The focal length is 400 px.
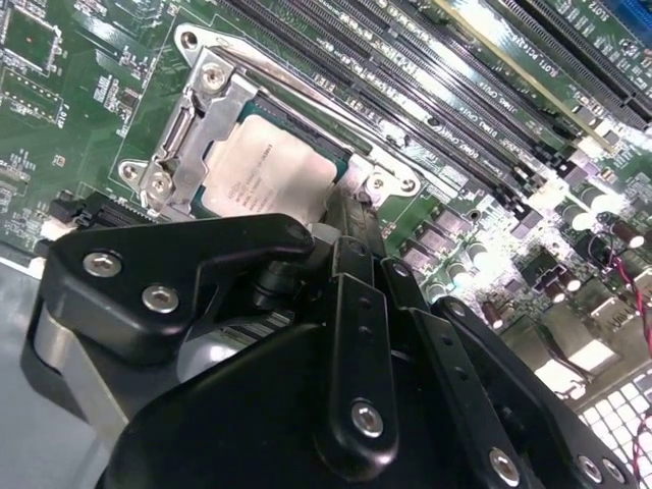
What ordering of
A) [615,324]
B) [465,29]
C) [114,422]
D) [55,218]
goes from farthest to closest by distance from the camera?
[615,324] → [55,218] → [465,29] → [114,422]

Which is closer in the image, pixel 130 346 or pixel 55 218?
pixel 130 346

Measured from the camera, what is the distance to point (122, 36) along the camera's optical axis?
13.5 cm

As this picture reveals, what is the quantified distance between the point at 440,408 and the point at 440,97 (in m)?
0.11

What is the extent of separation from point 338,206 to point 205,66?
66mm

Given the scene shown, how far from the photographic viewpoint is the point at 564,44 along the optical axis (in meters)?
0.13

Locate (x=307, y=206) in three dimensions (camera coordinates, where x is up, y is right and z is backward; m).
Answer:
(0.014, -0.007, -0.158)

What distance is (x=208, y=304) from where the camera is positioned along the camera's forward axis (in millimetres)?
95

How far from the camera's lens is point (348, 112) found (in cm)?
14.6

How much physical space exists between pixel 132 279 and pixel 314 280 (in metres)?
0.05

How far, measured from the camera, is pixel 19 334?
0.15 m

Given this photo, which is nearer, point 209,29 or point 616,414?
point 209,29

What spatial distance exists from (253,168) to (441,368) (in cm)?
10.0

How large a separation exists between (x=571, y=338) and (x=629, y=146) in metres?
0.08

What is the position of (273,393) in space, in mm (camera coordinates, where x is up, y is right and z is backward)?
(-26, -9, -68)

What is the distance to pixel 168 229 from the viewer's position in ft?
0.28

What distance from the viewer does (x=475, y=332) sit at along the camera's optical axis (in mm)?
109

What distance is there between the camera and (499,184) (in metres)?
0.16

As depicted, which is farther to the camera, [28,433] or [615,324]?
[615,324]

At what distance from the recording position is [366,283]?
0.354 ft

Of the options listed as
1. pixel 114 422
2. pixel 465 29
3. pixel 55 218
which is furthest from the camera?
pixel 55 218

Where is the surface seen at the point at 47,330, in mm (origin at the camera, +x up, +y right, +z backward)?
(-16, -49, -70)

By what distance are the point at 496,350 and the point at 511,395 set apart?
12 mm
